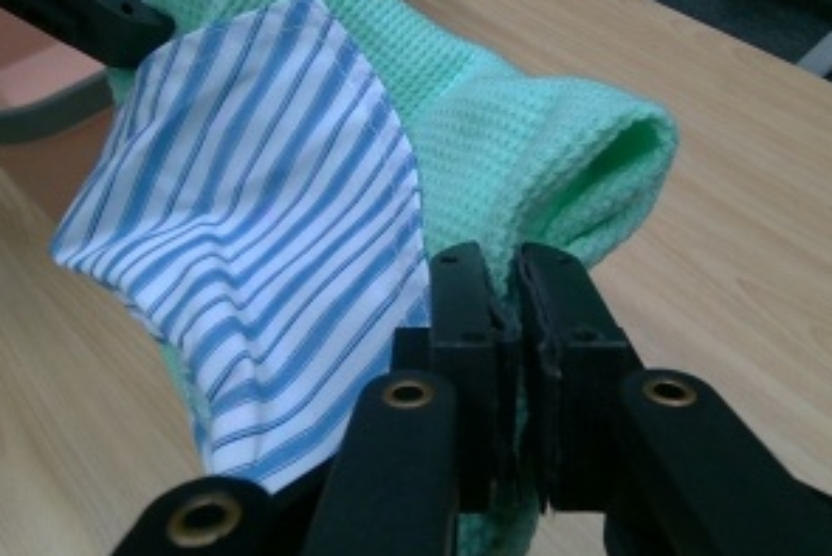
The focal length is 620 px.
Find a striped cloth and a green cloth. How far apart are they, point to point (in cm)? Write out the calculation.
Striped cloth: at (243, 221), depth ≈ 14.7 cm
Green cloth: at (542, 150), depth ≈ 10.7 cm
Offset across the image ≈ 6.6 cm
Depth offset = 14.7 − 10.7 = 4.0 cm
Distance = √(offset across the image² + depth offset²) = √(6.6² + 4.0²) = 7.7 cm
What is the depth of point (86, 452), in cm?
25.4
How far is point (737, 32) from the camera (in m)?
1.565
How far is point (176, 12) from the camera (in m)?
0.157
